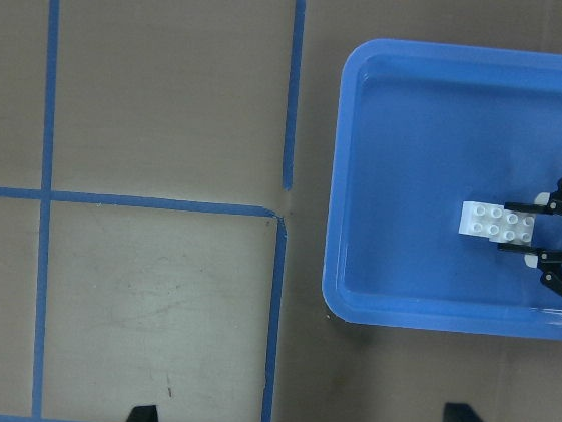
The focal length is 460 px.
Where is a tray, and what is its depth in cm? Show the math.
Position in the image: (345, 200)
Edges: (451, 331), (475, 47)
Size in pixels = sqrt((475 - 451)**2 + (331 - 47)**2) = 285 px
True size ~ 26.6 cm
Distance from the camera = focal length * true size / size in pixels = 460 * 26.6 / 285 = 42.9 cm
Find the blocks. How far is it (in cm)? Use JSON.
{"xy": [497, 224], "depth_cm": 45.0}
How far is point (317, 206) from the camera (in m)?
0.471
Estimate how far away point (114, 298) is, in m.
0.481
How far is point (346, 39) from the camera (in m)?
0.457
